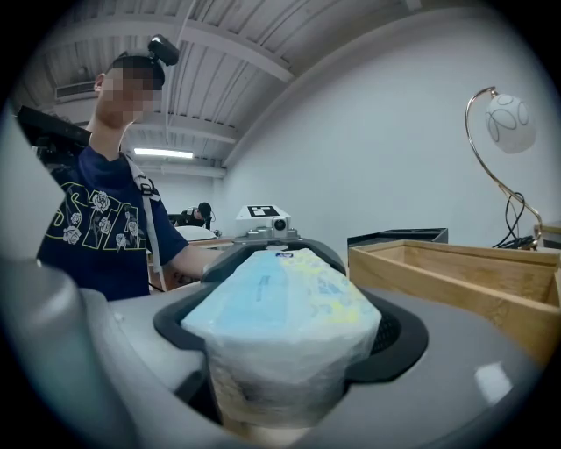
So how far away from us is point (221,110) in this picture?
1.78 metres
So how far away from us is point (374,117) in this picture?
0.68 metres
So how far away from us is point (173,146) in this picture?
2.38 metres
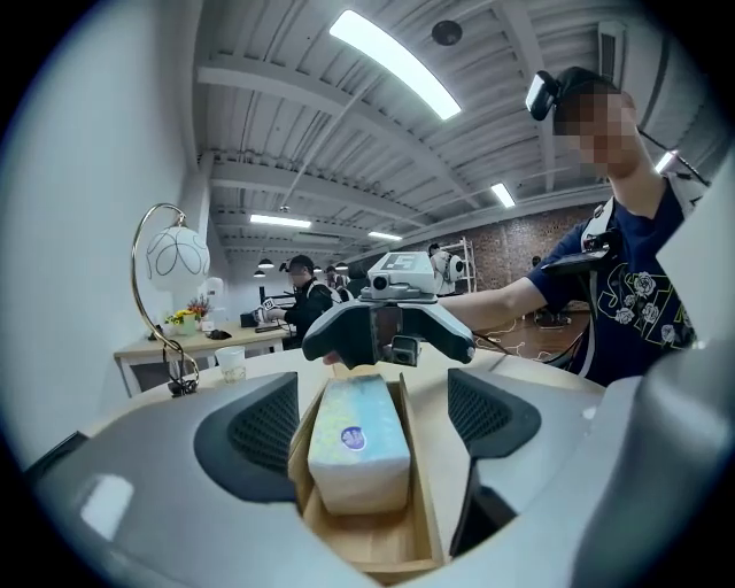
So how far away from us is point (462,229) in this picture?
4.03 metres
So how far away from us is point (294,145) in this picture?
1.76 metres
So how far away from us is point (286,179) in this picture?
2.21 metres
